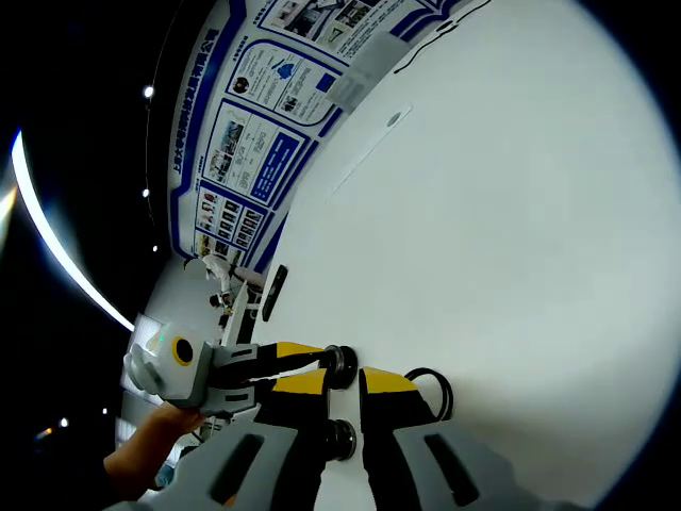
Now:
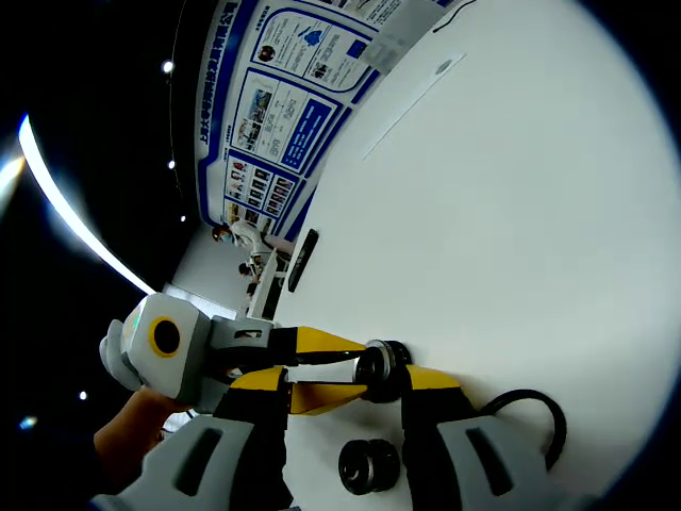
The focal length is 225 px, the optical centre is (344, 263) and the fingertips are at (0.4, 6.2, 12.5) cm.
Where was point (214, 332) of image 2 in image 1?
[215, 354]
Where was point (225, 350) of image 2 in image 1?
[224, 367]
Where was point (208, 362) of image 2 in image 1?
[210, 377]
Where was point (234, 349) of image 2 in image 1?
[232, 365]
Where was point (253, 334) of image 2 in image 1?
[245, 353]
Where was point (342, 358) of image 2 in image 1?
[308, 361]
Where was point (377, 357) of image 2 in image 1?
[332, 358]
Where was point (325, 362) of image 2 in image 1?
[297, 367]
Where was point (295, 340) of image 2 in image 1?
[275, 352]
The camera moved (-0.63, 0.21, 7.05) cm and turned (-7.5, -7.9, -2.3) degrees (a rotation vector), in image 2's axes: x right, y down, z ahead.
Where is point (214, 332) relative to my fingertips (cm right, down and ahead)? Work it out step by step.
In image 1: (215, 354)
Lens distortion: too large to triangulate
Estimated depth ≈ 15.7 cm
Right of the camera ≈ -10.7 cm
Down from the camera ≈ 5.7 cm
Offset = (right, down, depth) − fingertips = (-10.7, 5.7, 15.7) − (0.4, 6.2, 12.5) = (-11.1, -0.5, 3.2) cm
Between the fingers? no
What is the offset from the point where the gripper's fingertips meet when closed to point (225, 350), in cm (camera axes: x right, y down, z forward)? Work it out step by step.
In image 1: (224, 367)
Lens distortion: too large to triangulate
Estimated depth ≈ 14.5 cm
Right of the camera ≈ -9.1 cm
Down from the camera ≈ 6.7 cm
Offset = (right, down, depth) − fingertips = (-9.1, 6.7, 14.5) − (0.4, 6.2, 12.5) = (-9.5, 0.5, 2.0) cm
Between the fingers? no
